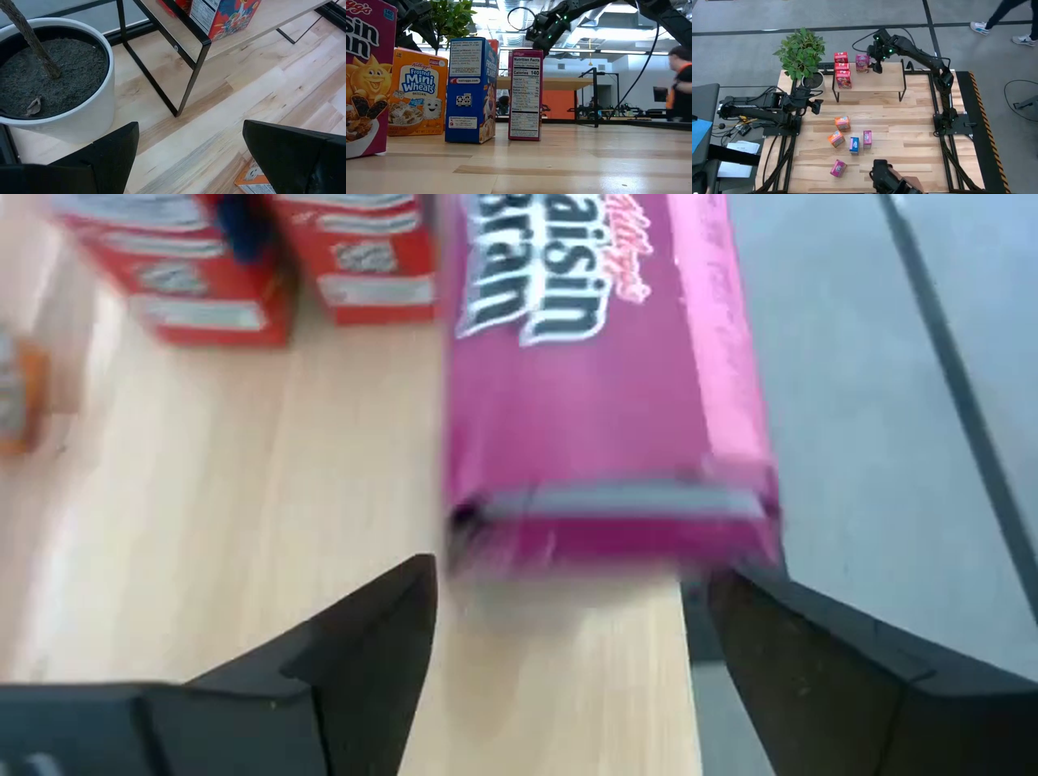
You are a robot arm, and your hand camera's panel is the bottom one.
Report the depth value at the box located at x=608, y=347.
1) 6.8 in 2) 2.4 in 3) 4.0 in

2) 2.4 in

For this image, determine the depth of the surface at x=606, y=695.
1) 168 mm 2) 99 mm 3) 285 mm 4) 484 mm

1) 168 mm

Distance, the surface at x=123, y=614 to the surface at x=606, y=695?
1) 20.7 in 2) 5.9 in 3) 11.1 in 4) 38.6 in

3) 11.1 in

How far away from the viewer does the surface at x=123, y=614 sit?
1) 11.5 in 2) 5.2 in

1) 11.5 in

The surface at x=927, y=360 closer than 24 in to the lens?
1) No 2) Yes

1) No

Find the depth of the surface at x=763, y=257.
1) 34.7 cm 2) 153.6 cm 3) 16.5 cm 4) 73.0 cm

2) 153.6 cm

